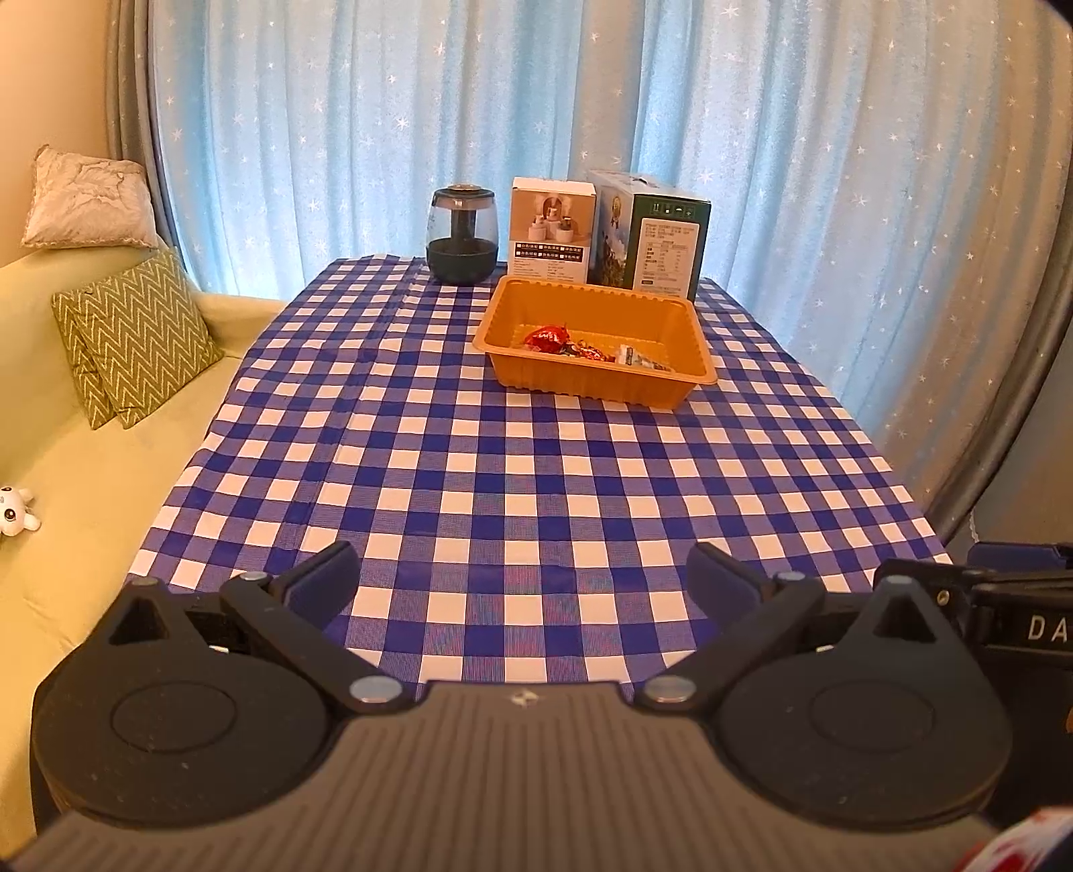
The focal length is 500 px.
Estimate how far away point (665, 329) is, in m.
0.681
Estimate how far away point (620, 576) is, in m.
0.377
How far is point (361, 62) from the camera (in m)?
0.865
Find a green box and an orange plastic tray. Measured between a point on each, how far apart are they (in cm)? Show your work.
Green box: pixel (650, 234), depth ~ 67.7 cm
Orange plastic tray: pixel (661, 328), depth ~ 68.3 cm
Gap across the image ~ 14.1 cm
Depth gap = 68.3 - 67.7 = 0.6 cm
Distance = sqrt(gap across the image**2 + depth gap**2) = sqrt(14.1**2 + 0.6**2) = 14.1 cm
